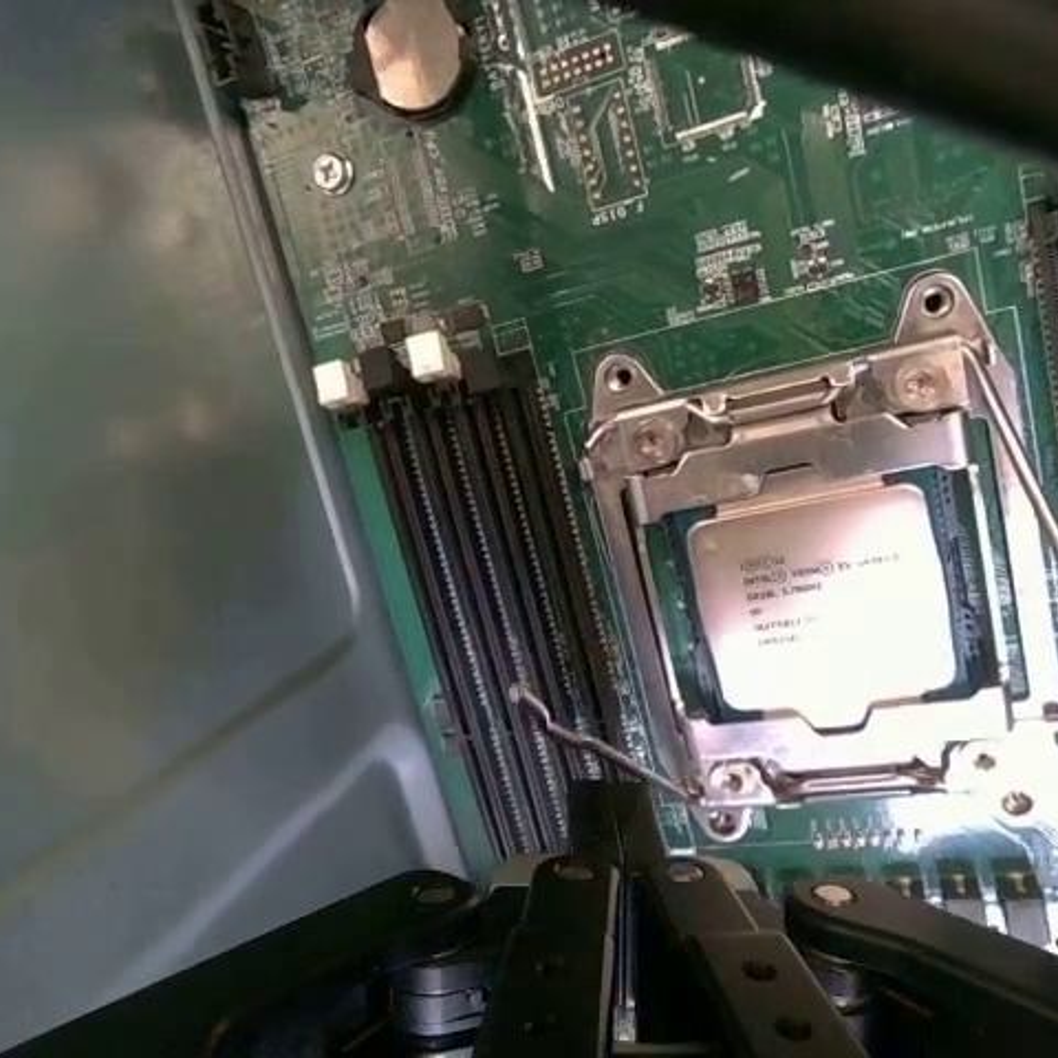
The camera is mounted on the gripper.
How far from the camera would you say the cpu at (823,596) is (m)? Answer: 0.157 meters.
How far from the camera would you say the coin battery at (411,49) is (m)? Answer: 0.156 meters.
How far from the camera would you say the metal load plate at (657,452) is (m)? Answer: 0.160 meters.
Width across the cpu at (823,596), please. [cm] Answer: 4.3 centimeters.
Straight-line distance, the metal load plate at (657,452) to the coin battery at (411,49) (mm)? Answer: 86 millimeters.
